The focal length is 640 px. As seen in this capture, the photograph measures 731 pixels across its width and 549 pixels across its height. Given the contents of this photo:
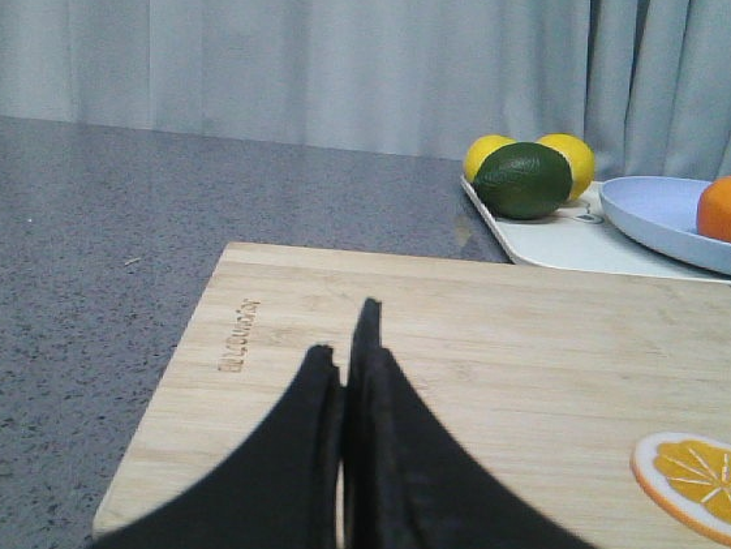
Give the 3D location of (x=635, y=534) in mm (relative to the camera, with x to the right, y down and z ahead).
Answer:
(85, 82, 210)

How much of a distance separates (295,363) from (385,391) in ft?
0.61

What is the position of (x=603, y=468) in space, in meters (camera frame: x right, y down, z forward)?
(0.086, 0.070, 0.238)

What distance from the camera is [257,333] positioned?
0.991 ft

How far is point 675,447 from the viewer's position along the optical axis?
0.25m

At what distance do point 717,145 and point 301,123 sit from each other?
20.19 inches

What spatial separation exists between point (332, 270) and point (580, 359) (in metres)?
0.15

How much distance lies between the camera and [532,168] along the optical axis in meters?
0.53

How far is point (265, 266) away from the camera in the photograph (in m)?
0.38

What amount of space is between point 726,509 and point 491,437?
0.259ft

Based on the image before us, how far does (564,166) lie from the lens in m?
0.54

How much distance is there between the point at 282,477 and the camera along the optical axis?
0.246 feet

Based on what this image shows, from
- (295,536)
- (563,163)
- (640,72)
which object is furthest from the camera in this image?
(640,72)

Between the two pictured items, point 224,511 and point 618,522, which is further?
point 618,522

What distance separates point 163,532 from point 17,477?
0.20 metres

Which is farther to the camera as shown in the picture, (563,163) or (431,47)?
(431,47)

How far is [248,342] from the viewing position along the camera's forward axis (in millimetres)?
292

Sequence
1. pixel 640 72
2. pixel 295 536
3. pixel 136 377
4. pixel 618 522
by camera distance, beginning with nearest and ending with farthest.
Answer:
1. pixel 295 536
2. pixel 618 522
3. pixel 136 377
4. pixel 640 72

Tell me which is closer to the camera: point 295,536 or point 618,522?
point 295,536

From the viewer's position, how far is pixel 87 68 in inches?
28.36

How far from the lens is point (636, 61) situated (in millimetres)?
758

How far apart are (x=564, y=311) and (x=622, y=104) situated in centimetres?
50.3

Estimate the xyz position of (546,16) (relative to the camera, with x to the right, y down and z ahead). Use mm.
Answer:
(205, -293, 721)
